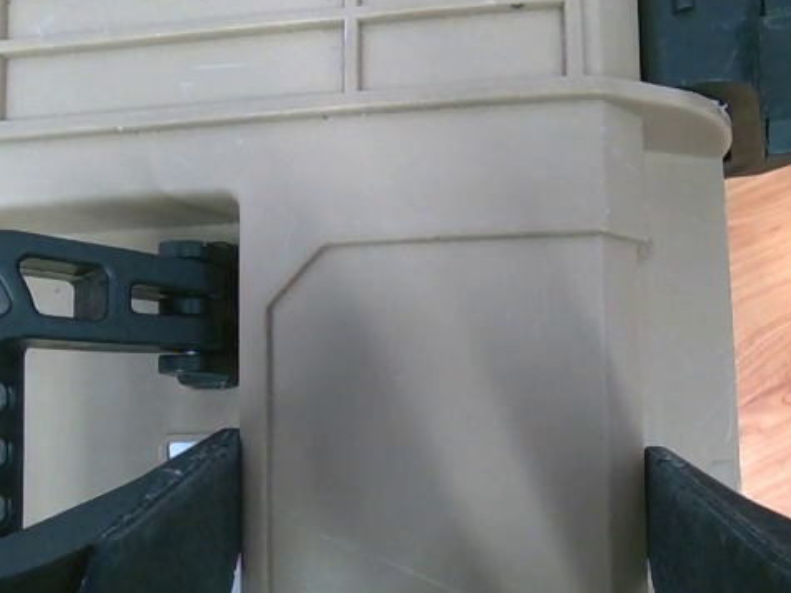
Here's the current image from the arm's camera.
1. Tell me the sideways distance I'd have to cover to line up with the black handle at 7,317. (Unit: millimeters) Roughly is fine.
left 77
